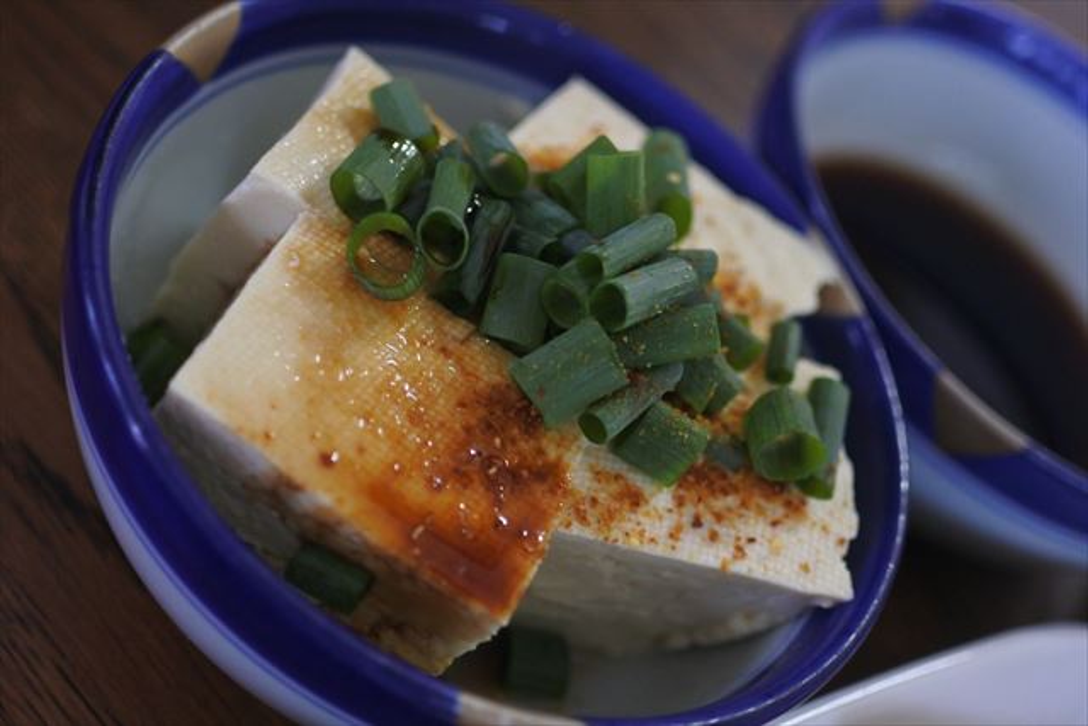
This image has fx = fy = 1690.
approx. length of the chopped green onion at pixel (828, 432)	0.6 inches.
the chopped green onion at pixel (828, 432) observed depth	7.7 inches.
